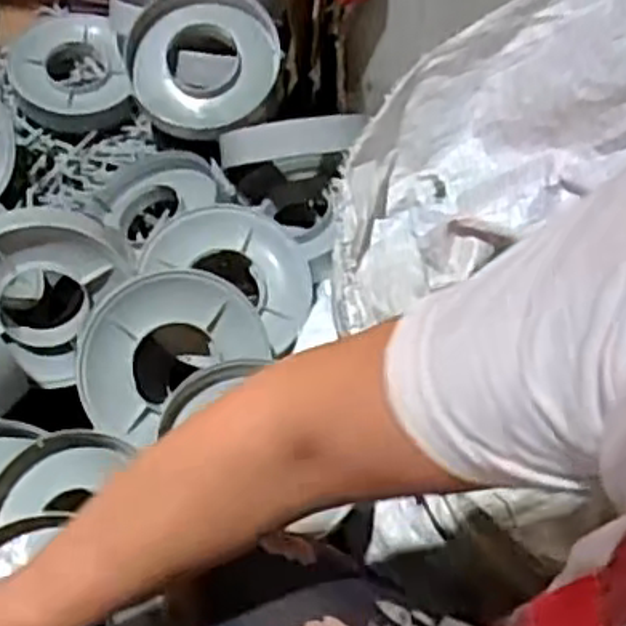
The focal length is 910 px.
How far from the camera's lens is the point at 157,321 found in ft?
2.384

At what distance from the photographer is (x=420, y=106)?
2.748ft

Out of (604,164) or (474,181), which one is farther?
(474,181)

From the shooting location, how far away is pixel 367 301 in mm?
730

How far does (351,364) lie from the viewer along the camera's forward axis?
40.2cm

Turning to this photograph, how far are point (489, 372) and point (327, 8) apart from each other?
696mm

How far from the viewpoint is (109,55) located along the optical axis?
1.115 meters

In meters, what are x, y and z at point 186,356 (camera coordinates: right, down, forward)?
(-0.111, 0.038, 0.783)

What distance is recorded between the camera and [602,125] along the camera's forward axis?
0.771 metres

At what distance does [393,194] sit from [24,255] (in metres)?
0.341

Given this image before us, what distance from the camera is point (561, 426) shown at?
29.9 centimetres

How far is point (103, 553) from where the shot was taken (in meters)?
0.425

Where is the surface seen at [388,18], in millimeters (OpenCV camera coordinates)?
(79, -322, 1015)

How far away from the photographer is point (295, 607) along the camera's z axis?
520 millimetres

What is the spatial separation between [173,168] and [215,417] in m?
0.610

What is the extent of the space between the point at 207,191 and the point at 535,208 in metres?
0.367

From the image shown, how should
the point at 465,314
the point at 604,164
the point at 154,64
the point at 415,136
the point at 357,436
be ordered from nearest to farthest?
the point at 465,314 → the point at 357,436 → the point at 604,164 → the point at 415,136 → the point at 154,64

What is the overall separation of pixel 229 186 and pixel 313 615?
55.8 centimetres

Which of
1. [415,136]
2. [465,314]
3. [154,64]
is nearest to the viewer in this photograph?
[465,314]

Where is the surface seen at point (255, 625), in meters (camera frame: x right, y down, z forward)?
(-0.034, 0.179, 0.513)

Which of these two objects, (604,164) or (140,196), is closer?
(604,164)

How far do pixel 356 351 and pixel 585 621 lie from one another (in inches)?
6.45
